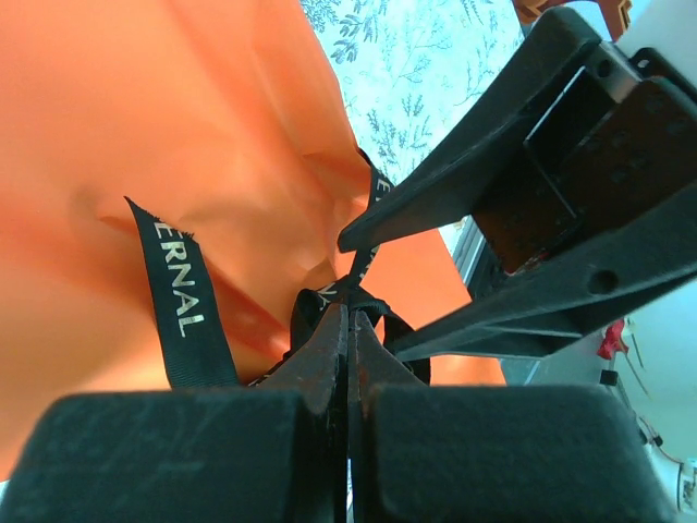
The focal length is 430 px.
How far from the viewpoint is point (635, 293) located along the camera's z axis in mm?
144

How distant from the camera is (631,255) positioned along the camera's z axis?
0.127 metres

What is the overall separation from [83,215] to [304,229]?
0.314 ft

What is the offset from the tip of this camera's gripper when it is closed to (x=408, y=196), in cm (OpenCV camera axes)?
(2.5, -4.6, 2.6)

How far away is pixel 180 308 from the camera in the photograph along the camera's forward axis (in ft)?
0.538

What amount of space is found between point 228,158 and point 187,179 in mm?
20

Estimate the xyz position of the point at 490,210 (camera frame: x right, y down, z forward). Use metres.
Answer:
(0.071, -0.025, 0.207)

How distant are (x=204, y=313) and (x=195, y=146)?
71 mm

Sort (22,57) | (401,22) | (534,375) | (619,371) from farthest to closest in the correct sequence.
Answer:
1. (619,371)
2. (534,375)
3. (401,22)
4. (22,57)

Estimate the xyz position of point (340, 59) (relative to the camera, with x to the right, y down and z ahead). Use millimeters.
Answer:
(-3, -147, 308)

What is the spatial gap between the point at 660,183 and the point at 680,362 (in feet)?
2.842

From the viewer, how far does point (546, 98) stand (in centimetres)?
15.6

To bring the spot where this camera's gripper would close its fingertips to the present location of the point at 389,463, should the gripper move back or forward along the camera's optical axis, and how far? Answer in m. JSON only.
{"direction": "back", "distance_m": 0.117}

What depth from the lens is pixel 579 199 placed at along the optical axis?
0.534 ft

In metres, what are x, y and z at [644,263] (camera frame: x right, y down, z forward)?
(0.089, 0.000, 0.125)

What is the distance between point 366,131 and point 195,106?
0.171 meters

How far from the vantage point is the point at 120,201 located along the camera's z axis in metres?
0.169

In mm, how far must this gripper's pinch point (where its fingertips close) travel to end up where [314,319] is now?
47

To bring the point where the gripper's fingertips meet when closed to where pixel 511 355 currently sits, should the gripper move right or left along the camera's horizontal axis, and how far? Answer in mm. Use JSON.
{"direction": "right", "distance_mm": 70}

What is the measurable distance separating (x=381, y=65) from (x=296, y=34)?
0.504ft

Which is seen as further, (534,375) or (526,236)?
(534,375)

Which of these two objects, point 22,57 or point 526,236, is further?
point 526,236

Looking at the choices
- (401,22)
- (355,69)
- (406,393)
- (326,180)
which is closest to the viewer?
(406,393)

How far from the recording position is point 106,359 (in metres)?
0.155

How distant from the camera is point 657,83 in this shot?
131 millimetres

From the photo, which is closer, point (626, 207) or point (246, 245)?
point (626, 207)

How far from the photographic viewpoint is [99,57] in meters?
0.161
